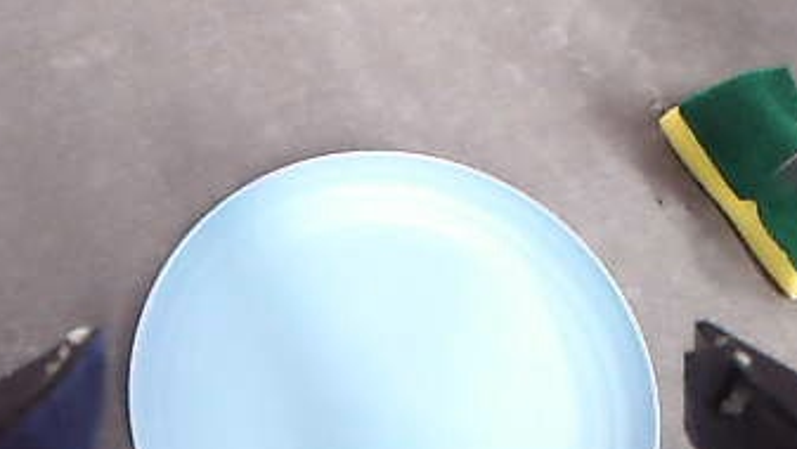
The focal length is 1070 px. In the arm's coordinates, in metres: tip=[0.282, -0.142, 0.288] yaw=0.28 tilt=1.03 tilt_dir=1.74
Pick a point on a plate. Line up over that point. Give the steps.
Plate: pixel (396, 400)
Spot straight below the gripper: below the picture
Offset right in the picture ~ 0.047 m
Offset up in the picture ~ 0.121 m
Picture right, in the arm's axes = (cos(yaw), sin(yaw)) = (cos(0.28), sin(0.28)) = (0.961, 0.276)
Picture up, in the arm's axes = (-sin(yaw), cos(yaw)) = (-0.276, 0.961)
Move = offset right * picture right + offset up * picture up = 0.047 * (0.961, 0.276) + 0.121 * (-0.276, 0.961) = (0.012, 0.129) m
Target = tip + move = (0.282, -0.142) + (0.012, 0.129) = (0.294, -0.013) m
Distance to move = sqrt(0.012**2 + 0.129**2) = 0.130 m
Lined up to begin with (within 0.02 m)? 0.130 >= 0.02, so no
